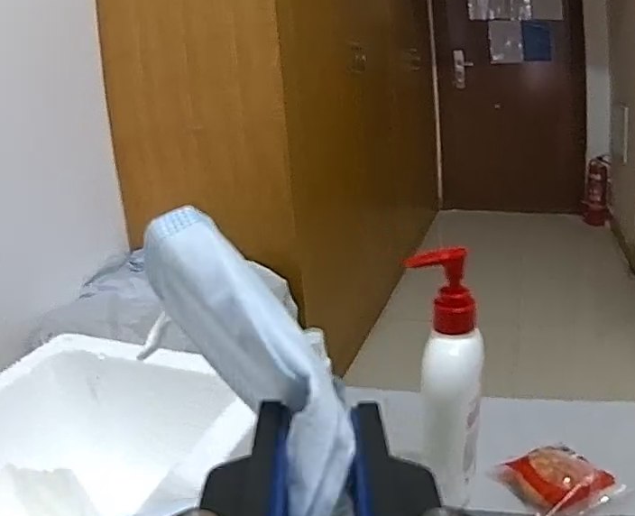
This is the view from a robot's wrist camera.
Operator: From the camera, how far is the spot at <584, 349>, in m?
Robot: 1.95 m
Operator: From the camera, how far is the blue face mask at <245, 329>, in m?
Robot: 0.12 m
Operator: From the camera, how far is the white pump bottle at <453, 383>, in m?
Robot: 0.33 m
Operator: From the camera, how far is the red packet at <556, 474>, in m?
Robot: 0.37 m
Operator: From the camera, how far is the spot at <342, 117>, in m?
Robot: 1.83 m
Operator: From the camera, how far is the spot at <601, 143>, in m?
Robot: 3.36 m
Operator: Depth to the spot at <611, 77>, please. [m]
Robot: 3.08 m
